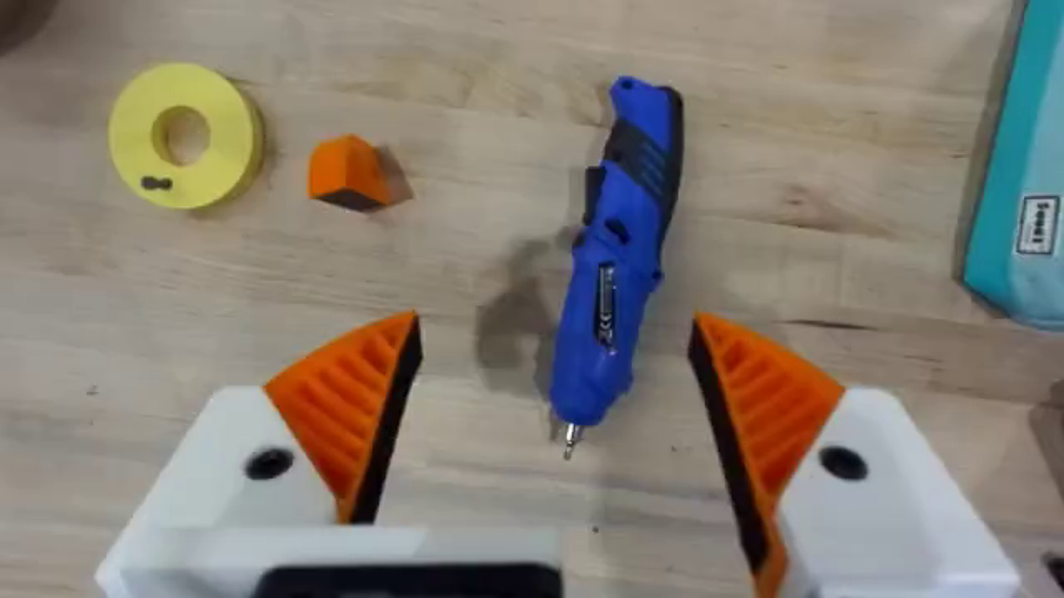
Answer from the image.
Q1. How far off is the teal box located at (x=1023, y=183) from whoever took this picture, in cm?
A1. 35.1 cm

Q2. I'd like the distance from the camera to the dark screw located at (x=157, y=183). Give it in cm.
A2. 36.5 cm

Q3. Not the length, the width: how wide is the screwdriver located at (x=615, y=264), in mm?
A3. 54 mm

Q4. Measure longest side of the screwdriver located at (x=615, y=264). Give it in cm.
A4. 20.1 cm

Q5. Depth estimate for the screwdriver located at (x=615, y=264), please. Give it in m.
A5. 0.346 m

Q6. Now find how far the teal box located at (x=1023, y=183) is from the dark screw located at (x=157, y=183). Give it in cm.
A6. 51.0 cm

